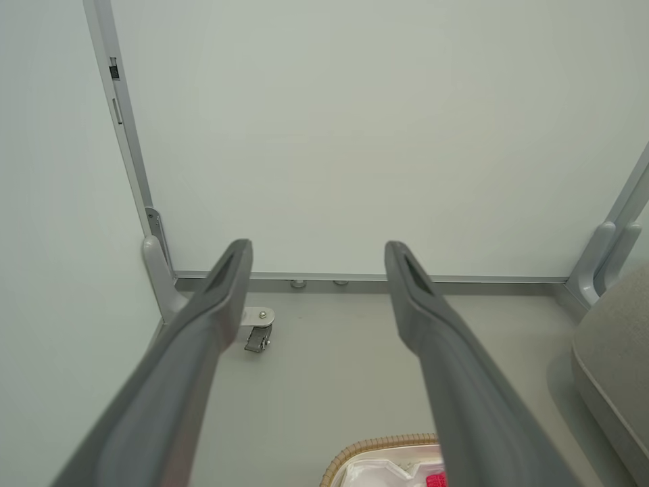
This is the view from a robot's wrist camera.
I'd like the distance from the camera to the basket at pixel <372, 448>. Give it in millimeters.
393
From the camera, how far is pixel <230, 302>? Give it in millimeters.
82
In this photo, does pixel <138, 106> lie less than 800 millimetres from the point the shot was taken from?
Yes.
Pixel <326, 132> or pixel <547, 289>, farther from camera?
pixel <547, 289>
Estimate how far from the lens pixel <20, 149> is. Give it in millimeters.
267
